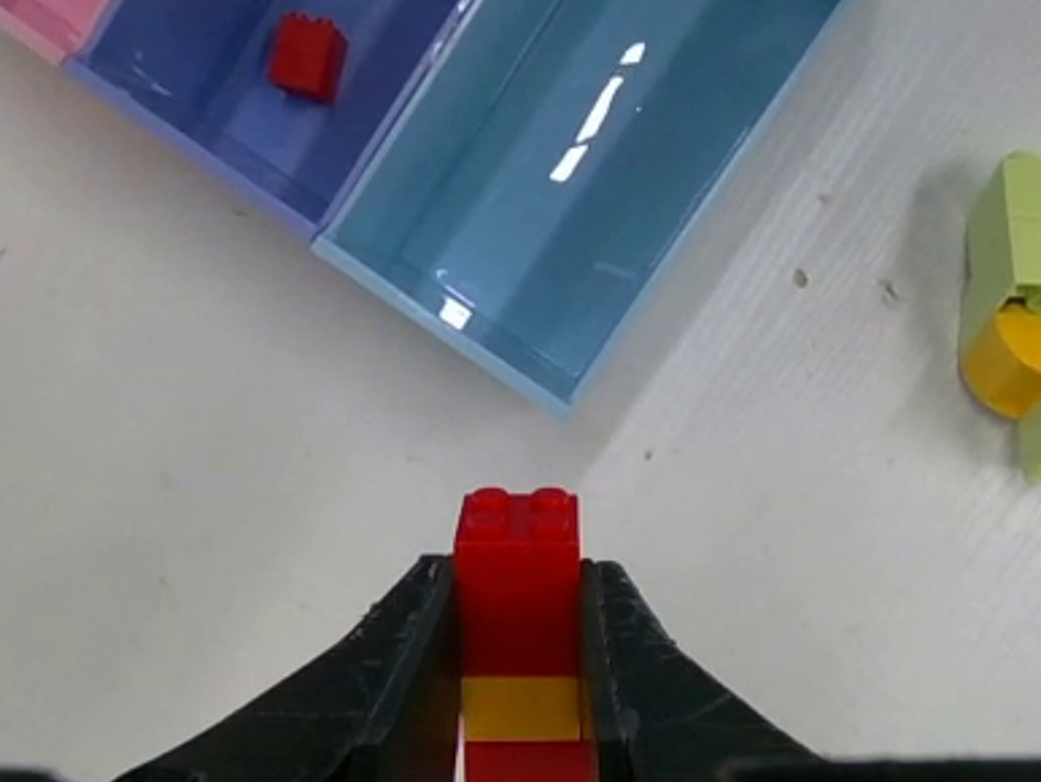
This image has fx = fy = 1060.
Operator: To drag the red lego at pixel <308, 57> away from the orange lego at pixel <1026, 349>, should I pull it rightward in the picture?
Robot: No.
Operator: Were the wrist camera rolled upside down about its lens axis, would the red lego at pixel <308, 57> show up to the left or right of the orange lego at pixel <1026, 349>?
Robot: Right.
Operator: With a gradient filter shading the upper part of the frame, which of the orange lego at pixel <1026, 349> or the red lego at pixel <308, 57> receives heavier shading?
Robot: The red lego.
